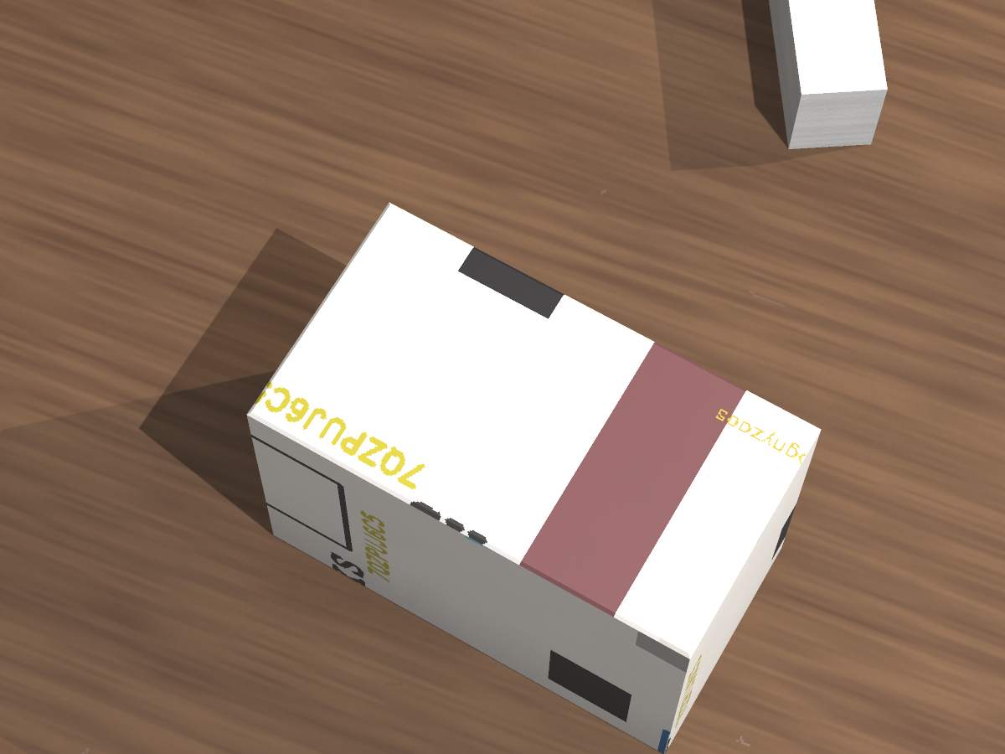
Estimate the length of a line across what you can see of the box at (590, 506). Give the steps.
Actual span ≈ 13.1 cm
Opposite edges: (295, 341), (753, 597)
Span in the image = sqrt((753 - 295)^2 + (597 - 341)^2) = 525 px
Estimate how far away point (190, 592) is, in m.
0.64
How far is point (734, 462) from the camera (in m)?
0.57
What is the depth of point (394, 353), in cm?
57.7
